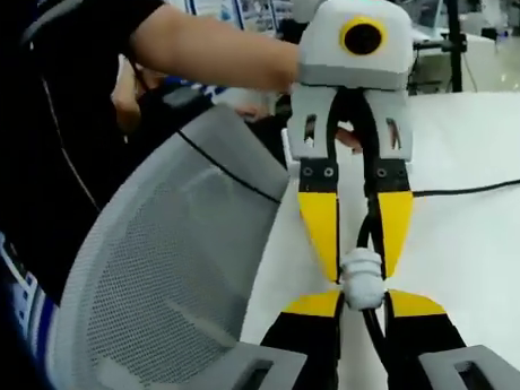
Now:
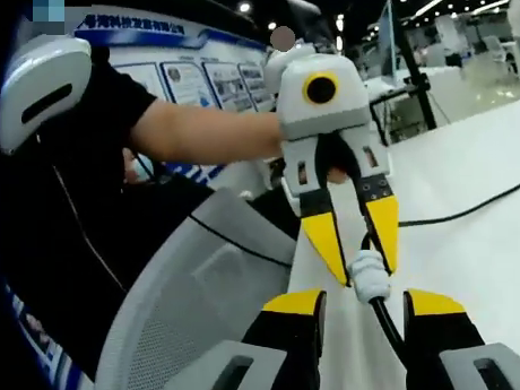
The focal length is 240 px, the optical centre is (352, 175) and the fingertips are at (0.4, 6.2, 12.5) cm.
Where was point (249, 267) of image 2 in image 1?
[234, 194]
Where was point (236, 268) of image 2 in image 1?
[220, 193]
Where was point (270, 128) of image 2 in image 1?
[286, 61]
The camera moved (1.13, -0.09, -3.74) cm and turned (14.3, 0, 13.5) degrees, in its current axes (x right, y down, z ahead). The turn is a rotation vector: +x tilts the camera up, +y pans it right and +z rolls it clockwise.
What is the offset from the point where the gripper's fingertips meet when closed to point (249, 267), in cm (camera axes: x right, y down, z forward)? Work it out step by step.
In image 1: (234, 194)
Lens distortion: too large to triangulate
Estimated depth: about 32.2 cm
Right of the camera: about -15.7 cm
Down from the camera: about 14.0 cm
Offset = (right, down, depth) - fingertips = (-15.7, 14.0, 32.2) - (0.4, 6.2, 12.5) = (-16.1, 7.8, 19.7) cm
If I closed now, would that point be between the fingertips? no
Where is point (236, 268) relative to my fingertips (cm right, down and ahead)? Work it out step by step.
In image 1: (220, 193)
Lens distortion: too large to triangulate
Estimated depth: about 30.5 cm
Right of the camera: about -17.1 cm
Down from the camera: about 13.7 cm
Offset = (right, down, depth) - fingertips = (-17.1, 13.7, 30.5) - (0.4, 6.2, 12.5) = (-17.5, 7.5, 18.0) cm
If I closed now, would that point be between the fingertips? no
